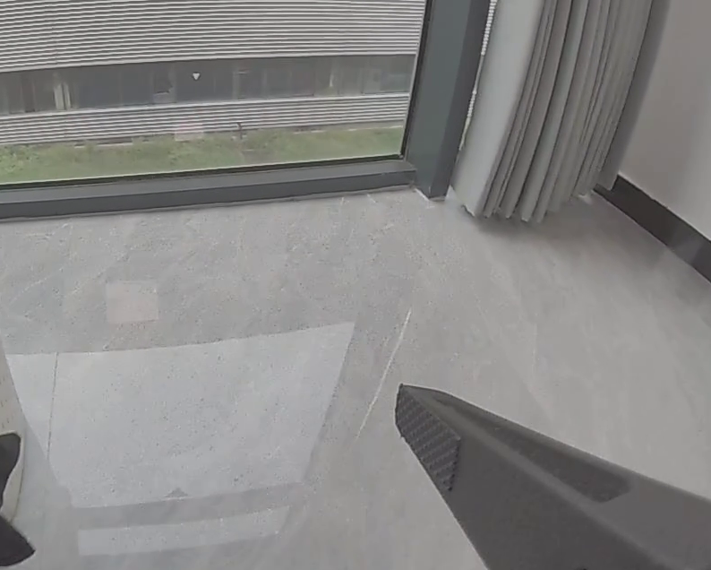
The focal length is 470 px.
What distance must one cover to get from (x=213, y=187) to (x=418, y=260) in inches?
20.78

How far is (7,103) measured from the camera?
0.81 metres

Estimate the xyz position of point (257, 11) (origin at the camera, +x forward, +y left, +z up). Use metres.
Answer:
(0.956, 0.194, 0.629)

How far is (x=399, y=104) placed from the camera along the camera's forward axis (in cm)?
131.6

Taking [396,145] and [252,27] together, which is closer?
[252,27]

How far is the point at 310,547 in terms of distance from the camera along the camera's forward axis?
61.5cm

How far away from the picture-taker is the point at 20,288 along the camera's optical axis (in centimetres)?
78.6

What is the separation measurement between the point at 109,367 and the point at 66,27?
73.8cm

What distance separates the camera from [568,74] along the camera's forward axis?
104.9cm

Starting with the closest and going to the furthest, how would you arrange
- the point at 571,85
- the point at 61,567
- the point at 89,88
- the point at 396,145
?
the point at 61,567
the point at 89,88
the point at 571,85
the point at 396,145

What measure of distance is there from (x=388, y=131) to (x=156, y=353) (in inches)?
36.49

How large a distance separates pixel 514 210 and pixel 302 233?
0.58 meters

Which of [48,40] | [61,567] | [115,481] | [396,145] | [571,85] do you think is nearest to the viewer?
[61,567]

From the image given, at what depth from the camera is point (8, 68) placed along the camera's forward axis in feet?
2.50

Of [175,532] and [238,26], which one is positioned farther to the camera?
[238,26]

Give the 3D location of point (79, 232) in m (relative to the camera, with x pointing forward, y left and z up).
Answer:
(0.954, 0.628, 0.100)

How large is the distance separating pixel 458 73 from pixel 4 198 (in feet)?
3.89

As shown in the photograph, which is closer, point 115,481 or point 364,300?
point 115,481

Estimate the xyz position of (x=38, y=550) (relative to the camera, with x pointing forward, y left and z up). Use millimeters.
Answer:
(488, 358, -370)

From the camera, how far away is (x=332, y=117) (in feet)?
4.08

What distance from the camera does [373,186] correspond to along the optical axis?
1348 mm

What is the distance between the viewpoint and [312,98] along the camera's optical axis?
3.860 ft

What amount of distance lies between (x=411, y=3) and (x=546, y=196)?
0.61 meters
